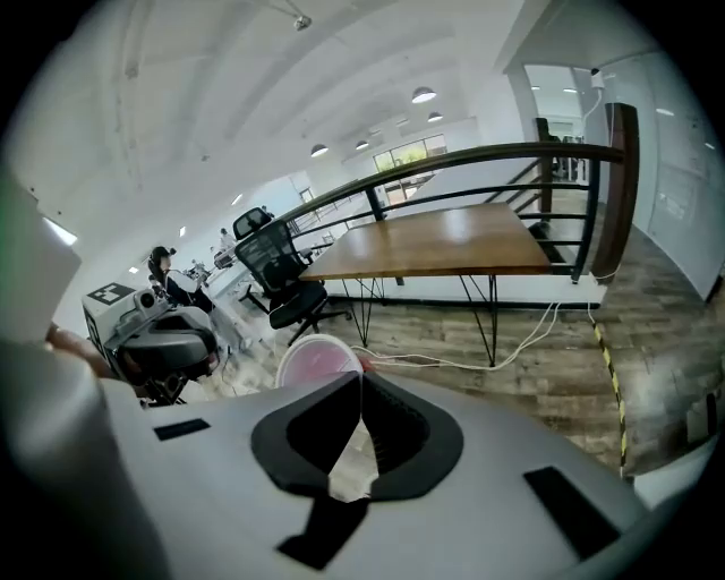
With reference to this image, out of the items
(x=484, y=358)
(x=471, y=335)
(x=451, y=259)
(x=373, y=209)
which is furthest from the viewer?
(x=373, y=209)

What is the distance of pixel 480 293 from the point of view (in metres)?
1.086

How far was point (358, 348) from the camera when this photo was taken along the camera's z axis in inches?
52.06

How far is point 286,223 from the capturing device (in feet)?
4.581

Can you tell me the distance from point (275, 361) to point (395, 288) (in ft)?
4.740

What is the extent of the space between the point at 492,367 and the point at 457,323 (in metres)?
0.394

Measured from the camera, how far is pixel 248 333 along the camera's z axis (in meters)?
2.062

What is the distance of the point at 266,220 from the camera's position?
4.378ft

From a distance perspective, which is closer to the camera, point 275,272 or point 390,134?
point 275,272

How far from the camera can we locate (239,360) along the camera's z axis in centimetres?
186.5

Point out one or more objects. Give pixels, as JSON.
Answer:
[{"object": "pink dish", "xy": [321, 359]}]

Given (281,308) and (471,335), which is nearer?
(471,335)

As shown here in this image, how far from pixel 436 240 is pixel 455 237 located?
7.7 centimetres

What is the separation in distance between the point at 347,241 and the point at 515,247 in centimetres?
85.8

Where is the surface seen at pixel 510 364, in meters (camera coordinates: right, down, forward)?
(0.865, 0.428, 0.752)

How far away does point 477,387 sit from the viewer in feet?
2.484

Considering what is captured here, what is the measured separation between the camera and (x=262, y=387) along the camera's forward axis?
1.419m

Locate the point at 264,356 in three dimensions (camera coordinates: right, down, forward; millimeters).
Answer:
(-1096, 770, 1766)
